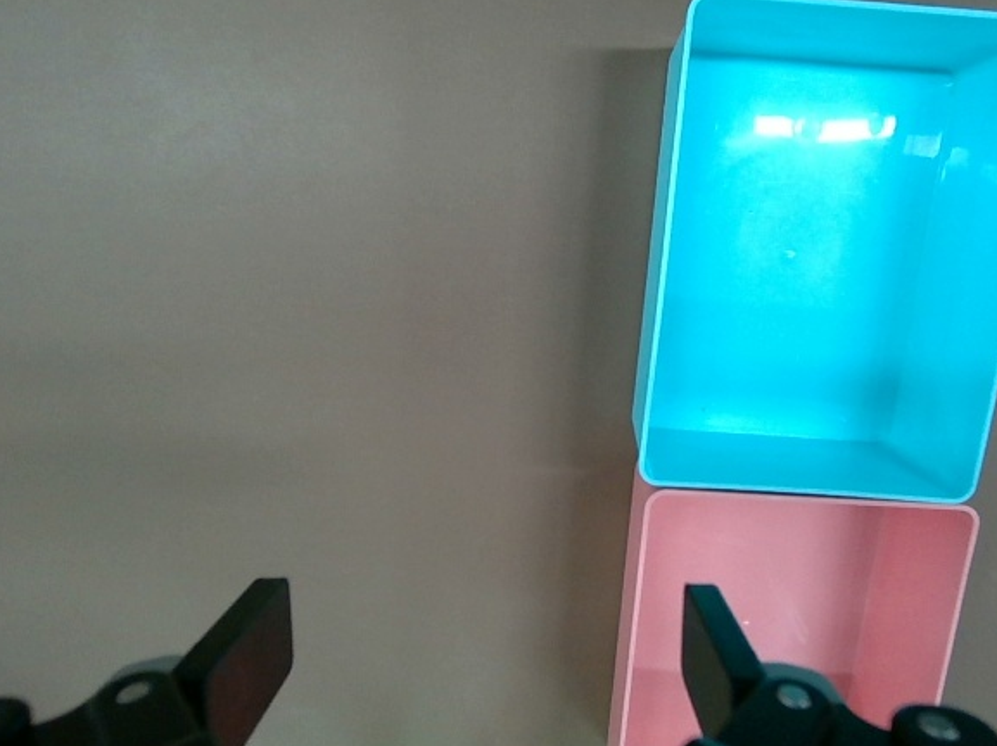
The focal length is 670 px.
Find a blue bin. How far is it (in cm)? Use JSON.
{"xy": [856, 151], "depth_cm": 51.4}
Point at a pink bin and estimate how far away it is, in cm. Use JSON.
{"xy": [840, 587], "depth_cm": 58.6}
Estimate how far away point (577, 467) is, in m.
0.566
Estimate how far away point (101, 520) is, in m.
0.574
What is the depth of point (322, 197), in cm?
52.0
